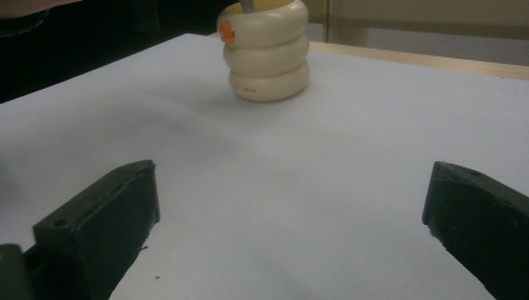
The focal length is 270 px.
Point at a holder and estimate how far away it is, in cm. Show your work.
Location: (268, 53)
Edge pixels: (223, 51), (307, 51)
Apparent span = 307 - 223 = 84 px
Real span: about 9.5 cm
Distance from the camera = focal length * real span / apparent span = 270 * 9.5 / 84 = 30.5 cm
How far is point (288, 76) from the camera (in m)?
0.311
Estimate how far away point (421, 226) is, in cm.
17.8
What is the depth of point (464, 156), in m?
0.221
